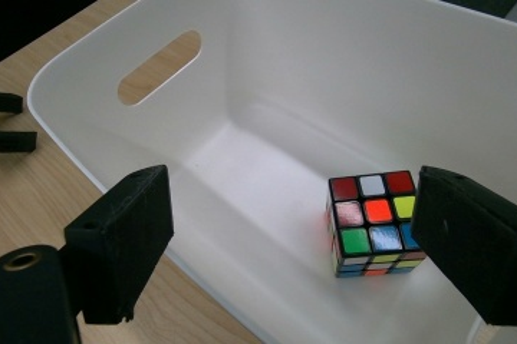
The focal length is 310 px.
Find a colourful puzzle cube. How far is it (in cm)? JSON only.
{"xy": [375, 248], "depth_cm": 19.0}
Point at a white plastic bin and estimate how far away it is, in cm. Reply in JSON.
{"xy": [329, 89], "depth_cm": 26.6}
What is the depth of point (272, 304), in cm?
23.4
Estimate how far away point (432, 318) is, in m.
0.22
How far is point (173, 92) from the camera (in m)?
0.26
